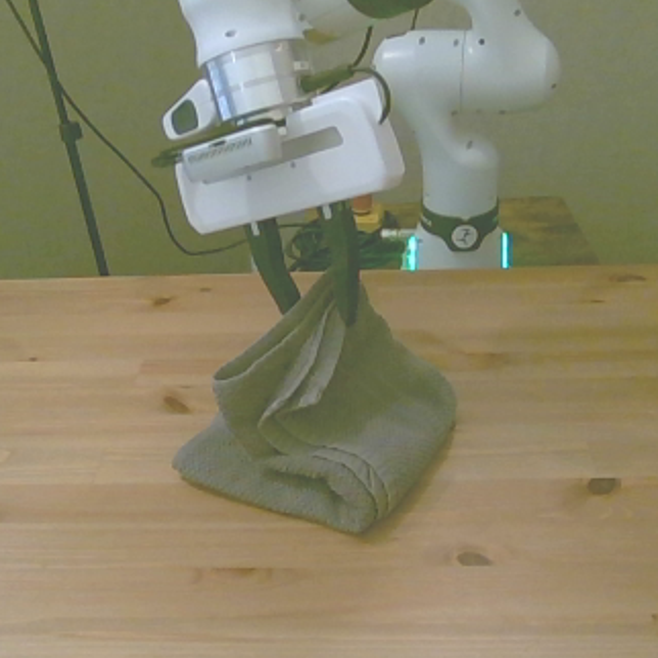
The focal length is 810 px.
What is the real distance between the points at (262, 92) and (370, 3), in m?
0.11
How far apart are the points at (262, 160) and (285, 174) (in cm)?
2.5
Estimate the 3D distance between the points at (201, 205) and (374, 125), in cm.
17.5
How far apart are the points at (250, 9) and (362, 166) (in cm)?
14.1
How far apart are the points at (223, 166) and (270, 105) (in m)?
0.08
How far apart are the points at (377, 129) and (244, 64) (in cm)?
10.9
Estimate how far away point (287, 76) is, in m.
0.60
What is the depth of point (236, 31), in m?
0.59
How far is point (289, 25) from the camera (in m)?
0.61
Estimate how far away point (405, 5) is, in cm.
60.6
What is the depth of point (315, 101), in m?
0.60
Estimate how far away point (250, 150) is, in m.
0.64
